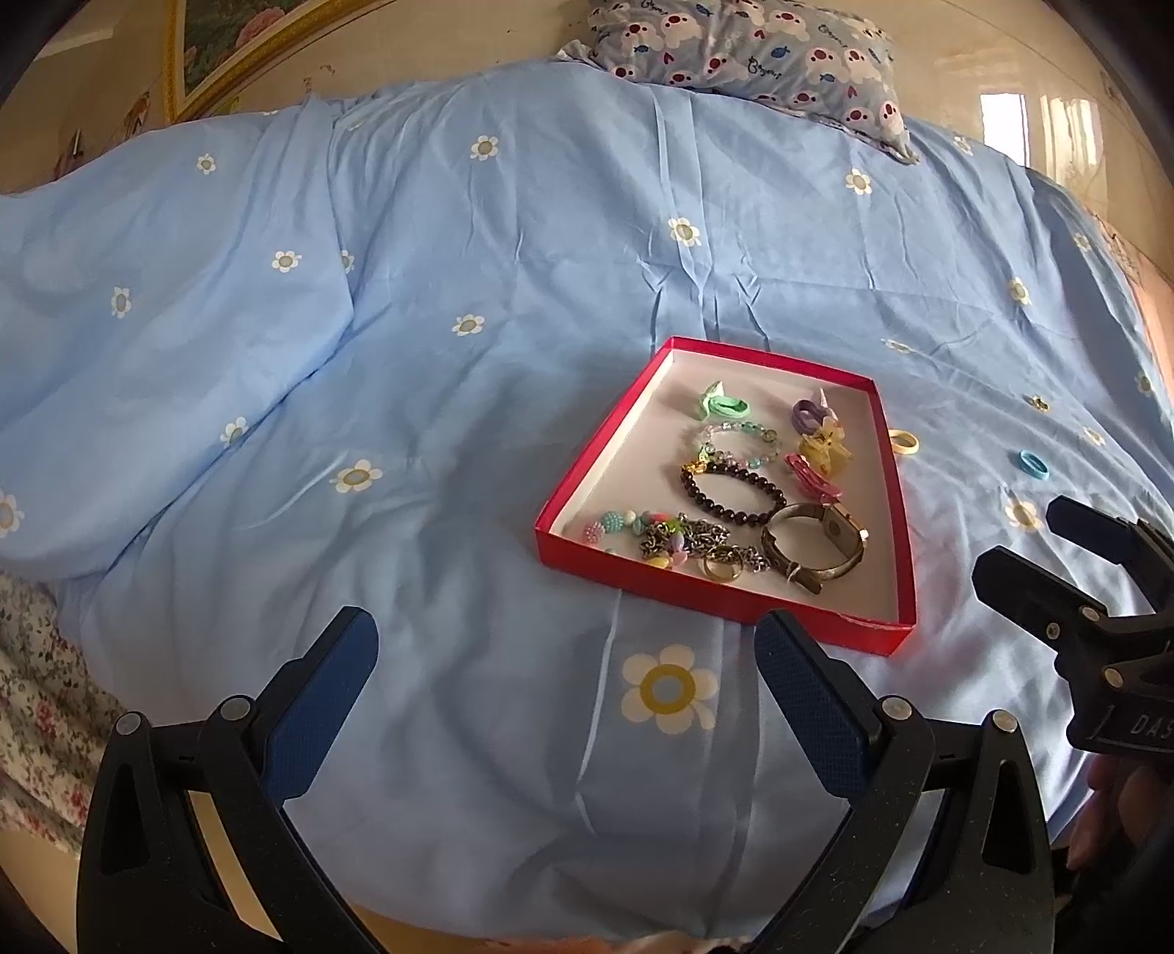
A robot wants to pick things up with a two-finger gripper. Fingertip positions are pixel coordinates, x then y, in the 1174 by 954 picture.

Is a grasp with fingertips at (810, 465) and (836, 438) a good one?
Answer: Yes

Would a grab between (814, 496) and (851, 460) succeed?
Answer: No

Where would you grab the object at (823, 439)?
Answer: [[809, 423], [836, 478]]

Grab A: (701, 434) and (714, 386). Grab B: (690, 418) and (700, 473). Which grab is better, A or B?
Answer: A

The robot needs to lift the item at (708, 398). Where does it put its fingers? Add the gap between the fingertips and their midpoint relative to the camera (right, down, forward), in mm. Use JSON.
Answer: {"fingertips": [[690, 407], [760, 413]], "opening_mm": 61, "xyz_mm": [133, -61, 358]}

